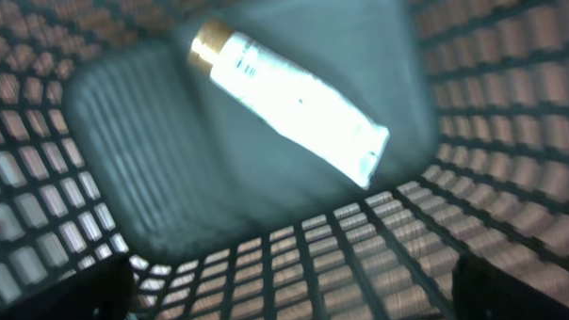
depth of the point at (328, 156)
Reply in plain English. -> About 302 millimetres.
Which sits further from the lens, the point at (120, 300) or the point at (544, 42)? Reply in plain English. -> The point at (544, 42) is more distant.
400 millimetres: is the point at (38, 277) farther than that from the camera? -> no
